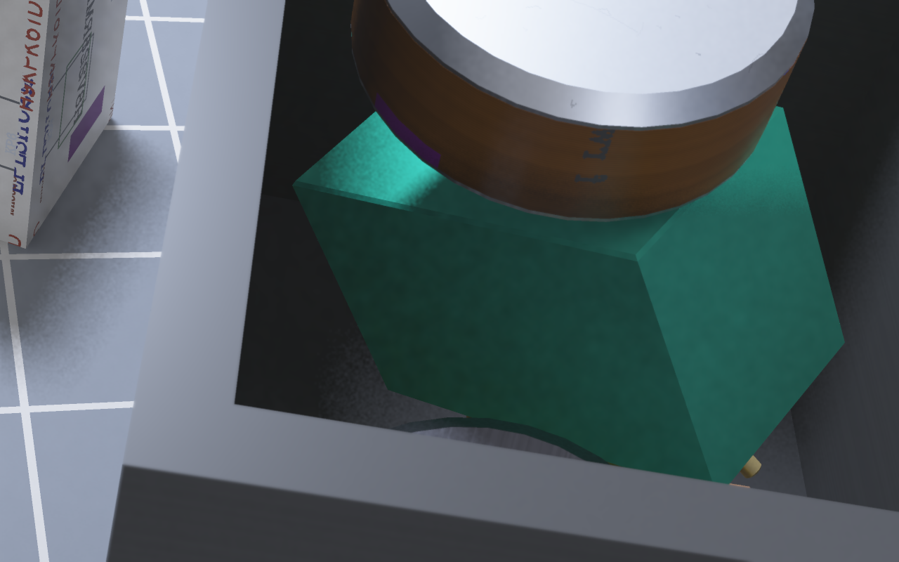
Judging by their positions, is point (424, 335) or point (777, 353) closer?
point (777, 353)

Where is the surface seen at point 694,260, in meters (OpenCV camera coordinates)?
(0.048, -0.004, 0.331)

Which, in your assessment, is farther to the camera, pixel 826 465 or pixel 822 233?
pixel 822 233

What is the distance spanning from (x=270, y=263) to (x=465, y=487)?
33.6 cm

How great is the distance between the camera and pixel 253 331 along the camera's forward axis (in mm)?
482

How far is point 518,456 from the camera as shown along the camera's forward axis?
0.584 ft

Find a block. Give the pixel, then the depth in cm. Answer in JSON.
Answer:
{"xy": [586, 303], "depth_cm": 33.9}

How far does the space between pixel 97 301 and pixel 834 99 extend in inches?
8.68

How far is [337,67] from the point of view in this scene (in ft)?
1.610

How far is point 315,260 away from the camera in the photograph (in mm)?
509

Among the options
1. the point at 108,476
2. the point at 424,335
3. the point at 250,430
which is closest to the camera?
the point at 250,430

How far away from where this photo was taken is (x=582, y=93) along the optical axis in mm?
291

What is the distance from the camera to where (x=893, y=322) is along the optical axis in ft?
1.480

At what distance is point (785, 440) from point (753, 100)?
0.721ft

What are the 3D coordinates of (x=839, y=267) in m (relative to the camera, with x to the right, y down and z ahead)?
(0.113, -0.004, 0.494)

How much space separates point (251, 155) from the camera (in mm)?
202

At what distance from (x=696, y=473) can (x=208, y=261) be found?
7.35 inches

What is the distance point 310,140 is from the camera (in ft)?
1.672
